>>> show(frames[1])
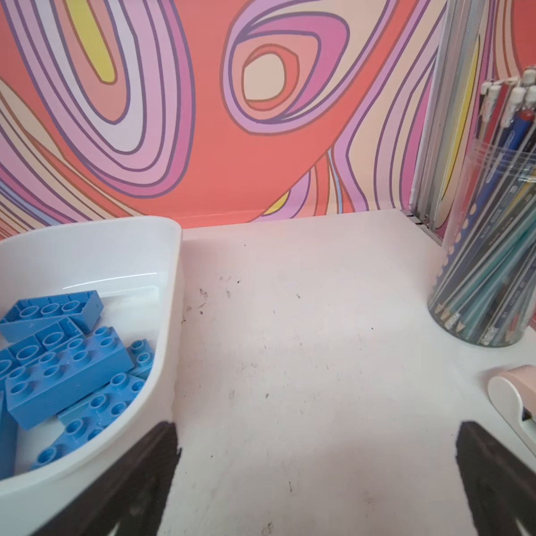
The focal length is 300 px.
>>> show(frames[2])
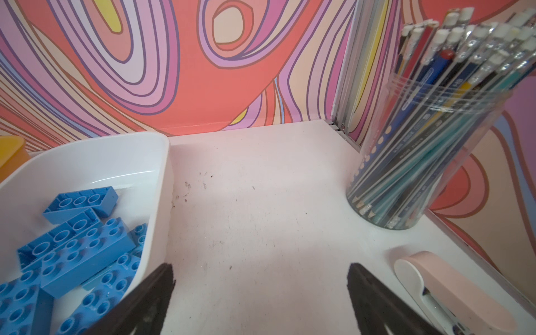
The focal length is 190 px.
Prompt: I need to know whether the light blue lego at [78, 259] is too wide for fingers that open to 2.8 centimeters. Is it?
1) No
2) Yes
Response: 2

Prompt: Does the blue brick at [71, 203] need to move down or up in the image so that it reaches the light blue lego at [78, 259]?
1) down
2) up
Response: 1

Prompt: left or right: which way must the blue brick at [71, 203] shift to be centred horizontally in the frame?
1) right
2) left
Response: 1

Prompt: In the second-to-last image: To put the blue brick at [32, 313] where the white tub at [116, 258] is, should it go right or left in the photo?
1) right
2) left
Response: 1

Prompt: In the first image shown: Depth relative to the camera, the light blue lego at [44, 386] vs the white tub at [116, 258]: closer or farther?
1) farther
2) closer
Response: 2

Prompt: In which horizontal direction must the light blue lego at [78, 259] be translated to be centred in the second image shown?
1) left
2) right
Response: 2

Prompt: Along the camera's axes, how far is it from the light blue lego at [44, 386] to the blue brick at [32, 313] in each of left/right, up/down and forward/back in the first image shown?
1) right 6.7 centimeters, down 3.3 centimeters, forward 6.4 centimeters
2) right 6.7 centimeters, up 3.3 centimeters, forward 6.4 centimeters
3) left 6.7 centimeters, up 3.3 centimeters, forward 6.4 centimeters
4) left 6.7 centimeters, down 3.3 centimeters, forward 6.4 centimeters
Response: 3

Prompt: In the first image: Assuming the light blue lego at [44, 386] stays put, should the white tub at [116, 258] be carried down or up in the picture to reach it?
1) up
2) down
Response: 2

